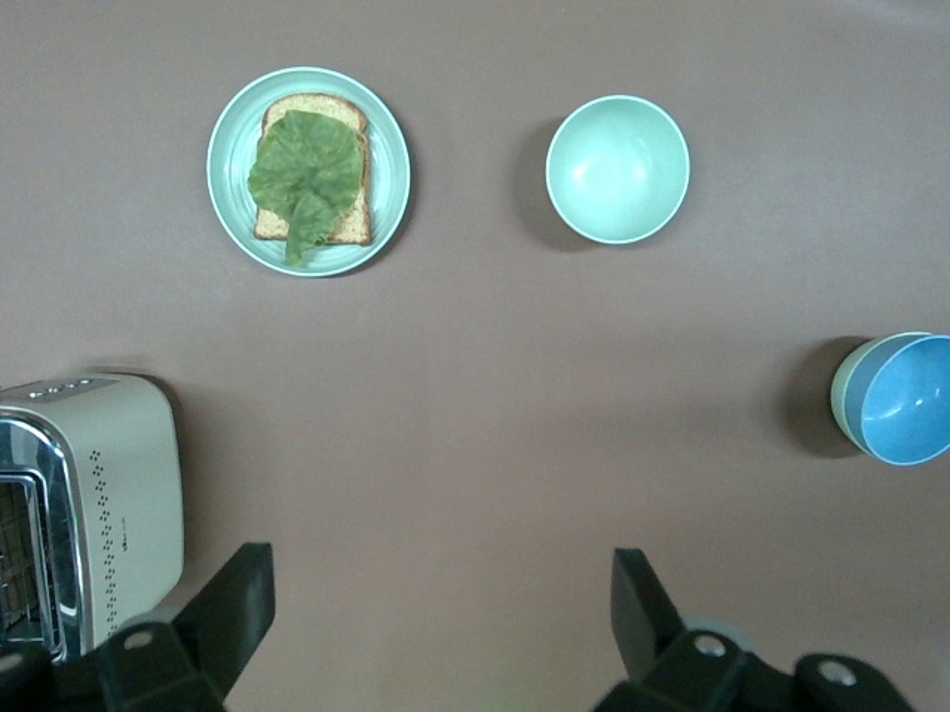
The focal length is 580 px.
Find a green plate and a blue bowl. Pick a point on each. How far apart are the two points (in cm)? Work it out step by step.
Green plate: pixel (232, 149), depth ~ 56.5 cm
Blue bowl: pixel (892, 384), depth ~ 59.9 cm
Gap across the image ~ 71.8 cm
Depth gap = 59.9 - 56.5 = 3.4 cm
Distance = sqrt(gap across the image**2 + depth gap**2) = sqrt(71.8**2 + 3.4**2) = 71.9 cm
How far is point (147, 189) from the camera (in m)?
0.583
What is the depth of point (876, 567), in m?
0.655
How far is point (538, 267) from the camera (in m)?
0.601
